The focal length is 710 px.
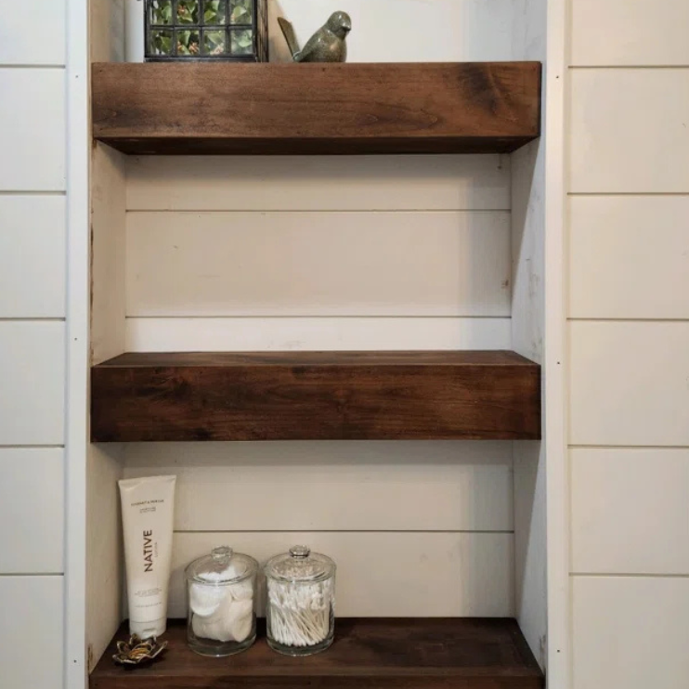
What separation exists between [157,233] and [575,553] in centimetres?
71

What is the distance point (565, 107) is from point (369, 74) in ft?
0.79

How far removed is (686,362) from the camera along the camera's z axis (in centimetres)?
87

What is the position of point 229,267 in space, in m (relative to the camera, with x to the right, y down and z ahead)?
(-0.17, -0.11, 1.03)

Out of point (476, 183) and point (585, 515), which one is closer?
point (585, 515)

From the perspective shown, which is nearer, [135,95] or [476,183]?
[135,95]

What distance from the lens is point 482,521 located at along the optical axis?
1031 millimetres

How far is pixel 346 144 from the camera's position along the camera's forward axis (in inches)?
36.4

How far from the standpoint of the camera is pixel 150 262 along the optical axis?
1.03 metres

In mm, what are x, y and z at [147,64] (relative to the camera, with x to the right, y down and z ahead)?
(-241, -341, 861)

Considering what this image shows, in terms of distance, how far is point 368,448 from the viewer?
3.38 feet

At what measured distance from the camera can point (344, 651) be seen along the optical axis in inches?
36.6

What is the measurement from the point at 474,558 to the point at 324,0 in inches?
32.8

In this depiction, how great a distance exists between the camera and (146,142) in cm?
90

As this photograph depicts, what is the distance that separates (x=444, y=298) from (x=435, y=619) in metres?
0.46

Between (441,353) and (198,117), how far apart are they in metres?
0.45

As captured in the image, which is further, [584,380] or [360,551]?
[360,551]

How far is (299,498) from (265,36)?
0.65 metres

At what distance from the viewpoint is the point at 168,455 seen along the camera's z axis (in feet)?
3.36

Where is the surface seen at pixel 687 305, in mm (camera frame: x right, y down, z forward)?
(417, -48, 865)

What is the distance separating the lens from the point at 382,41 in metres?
1.02
